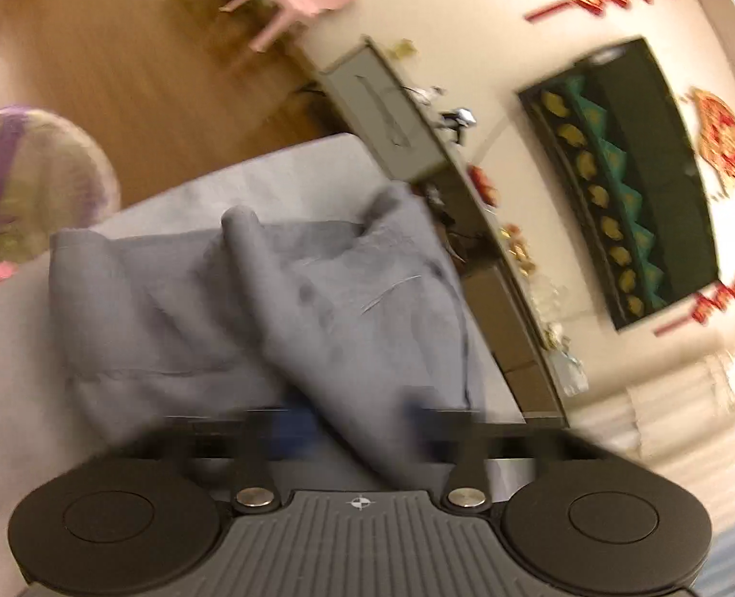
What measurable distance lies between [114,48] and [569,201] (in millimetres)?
2011

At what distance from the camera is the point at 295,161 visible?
298mm

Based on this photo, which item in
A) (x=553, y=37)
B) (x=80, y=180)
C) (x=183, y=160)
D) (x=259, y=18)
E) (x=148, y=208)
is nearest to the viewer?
(x=148, y=208)

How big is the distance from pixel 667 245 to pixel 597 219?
0.466m

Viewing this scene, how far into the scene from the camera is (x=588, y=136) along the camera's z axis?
1353 millimetres

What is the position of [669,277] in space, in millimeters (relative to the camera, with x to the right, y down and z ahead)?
(1682, -131, 1489)

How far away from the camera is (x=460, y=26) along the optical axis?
1366 mm

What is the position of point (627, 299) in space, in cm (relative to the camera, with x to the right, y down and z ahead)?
(145.3, -0.2, 164.5)

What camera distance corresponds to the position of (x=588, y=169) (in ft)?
4.696

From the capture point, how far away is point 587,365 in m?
2.029

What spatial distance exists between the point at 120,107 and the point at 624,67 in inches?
79.27

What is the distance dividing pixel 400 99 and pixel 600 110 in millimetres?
966

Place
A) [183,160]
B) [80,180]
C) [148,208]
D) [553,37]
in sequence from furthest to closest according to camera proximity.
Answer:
1. [553,37]
2. [183,160]
3. [80,180]
4. [148,208]

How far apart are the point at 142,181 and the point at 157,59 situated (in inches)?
21.60

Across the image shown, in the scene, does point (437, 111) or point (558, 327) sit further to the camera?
point (558, 327)

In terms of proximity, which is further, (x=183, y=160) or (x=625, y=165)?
(x=625, y=165)

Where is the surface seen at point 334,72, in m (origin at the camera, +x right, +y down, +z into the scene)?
(-0.137, -0.982, 1.344)

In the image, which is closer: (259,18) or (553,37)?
(553,37)

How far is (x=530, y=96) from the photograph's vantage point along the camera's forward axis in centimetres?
137.0

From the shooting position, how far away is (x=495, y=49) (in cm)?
137.9

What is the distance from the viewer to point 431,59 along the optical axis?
150.2cm

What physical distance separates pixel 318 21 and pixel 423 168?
1083mm

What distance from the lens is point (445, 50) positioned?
4.786ft
